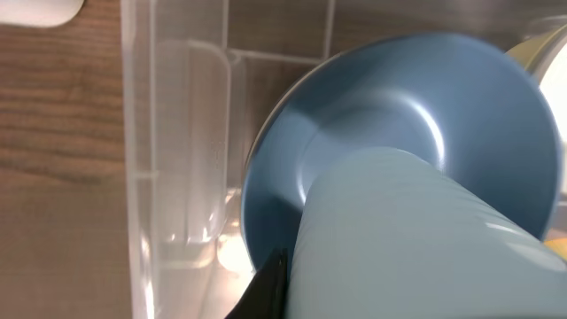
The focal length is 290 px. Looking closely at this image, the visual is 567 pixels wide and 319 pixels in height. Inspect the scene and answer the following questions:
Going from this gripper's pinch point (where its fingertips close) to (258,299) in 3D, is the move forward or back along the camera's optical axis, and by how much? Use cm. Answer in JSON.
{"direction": "back", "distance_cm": 3.3}

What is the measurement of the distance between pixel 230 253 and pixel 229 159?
0.08 meters

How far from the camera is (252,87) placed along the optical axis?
0.701 ft

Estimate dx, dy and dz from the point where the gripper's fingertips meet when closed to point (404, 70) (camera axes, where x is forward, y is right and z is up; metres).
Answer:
(0.069, 0.069, 0.085)

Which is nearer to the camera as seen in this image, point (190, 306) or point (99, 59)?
point (99, 59)

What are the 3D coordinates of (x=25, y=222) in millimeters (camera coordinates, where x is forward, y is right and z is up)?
(214, -196, -47)

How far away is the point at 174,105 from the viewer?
8.23 inches

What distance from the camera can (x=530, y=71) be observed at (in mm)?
175

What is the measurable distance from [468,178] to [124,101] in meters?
0.24

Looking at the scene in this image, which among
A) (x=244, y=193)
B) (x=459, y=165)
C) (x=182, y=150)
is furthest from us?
(x=182, y=150)

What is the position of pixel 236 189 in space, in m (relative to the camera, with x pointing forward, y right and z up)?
(0.230, -0.039, -0.023)

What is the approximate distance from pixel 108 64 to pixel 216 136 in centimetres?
8.8

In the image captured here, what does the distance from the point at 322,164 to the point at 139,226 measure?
0.499 ft

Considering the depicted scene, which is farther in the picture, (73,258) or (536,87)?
(73,258)

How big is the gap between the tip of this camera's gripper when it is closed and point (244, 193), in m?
0.04

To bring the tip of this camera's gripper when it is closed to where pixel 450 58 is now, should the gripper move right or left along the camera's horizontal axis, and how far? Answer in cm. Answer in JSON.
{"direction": "right", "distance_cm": 8.5}

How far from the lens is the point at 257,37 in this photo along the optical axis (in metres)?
0.20

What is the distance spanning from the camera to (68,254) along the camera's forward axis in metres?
0.22

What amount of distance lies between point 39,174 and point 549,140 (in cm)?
32.3

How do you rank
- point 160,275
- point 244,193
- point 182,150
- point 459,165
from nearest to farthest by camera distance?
1. point 244,193
2. point 459,165
3. point 182,150
4. point 160,275

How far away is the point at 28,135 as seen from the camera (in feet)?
0.66

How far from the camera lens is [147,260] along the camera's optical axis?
235 mm

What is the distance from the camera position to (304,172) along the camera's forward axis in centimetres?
19.7

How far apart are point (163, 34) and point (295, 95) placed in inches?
5.04

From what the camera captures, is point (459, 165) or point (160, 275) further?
point (160, 275)

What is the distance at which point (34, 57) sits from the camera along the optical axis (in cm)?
18.9

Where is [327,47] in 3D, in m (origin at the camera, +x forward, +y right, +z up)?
(0.214, 0.031, 0.084)
